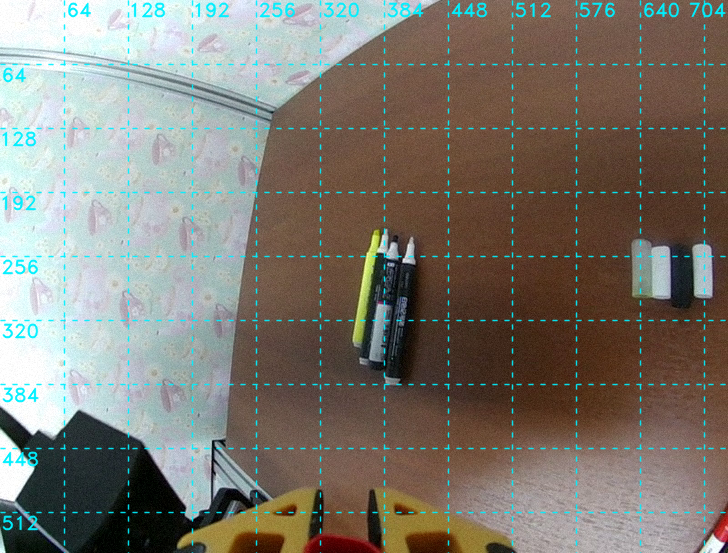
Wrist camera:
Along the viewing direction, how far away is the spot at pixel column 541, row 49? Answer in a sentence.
The range from the camera to the spot at pixel column 541, row 49 is 259mm.
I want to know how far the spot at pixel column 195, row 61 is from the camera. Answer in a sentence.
Relative to the camera, the spot at pixel column 195, row 61 sits at a depth of 575mm.
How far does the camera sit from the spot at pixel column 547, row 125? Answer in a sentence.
The depth at the spot at pixel column 547, row 125 is 259mm.
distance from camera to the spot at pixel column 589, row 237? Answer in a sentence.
The spot at pixel column 589, row 237 lies at roughly 230mm from the camera.
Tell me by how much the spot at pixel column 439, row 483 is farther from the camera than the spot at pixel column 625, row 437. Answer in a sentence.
Behind the spot at pixel column 625, row 437, at a greater camera distance, sits the spot at pixel column 439, row 483, by 114mm.
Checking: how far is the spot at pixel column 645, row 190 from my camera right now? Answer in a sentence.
The estimated depth of the spot at pixel column 645, row 190 from the camera is 193mm.
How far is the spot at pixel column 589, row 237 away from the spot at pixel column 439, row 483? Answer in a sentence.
The estimated distance from the spot at pixel column 439, row 483 to the spot at pixel column 589, row 237 is 234mm.
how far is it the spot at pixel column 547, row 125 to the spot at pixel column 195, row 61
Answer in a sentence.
The straight-line distance between the spot at pixel column 547, row 125 and the spot at pixel column 195, row 61 is 650mm.
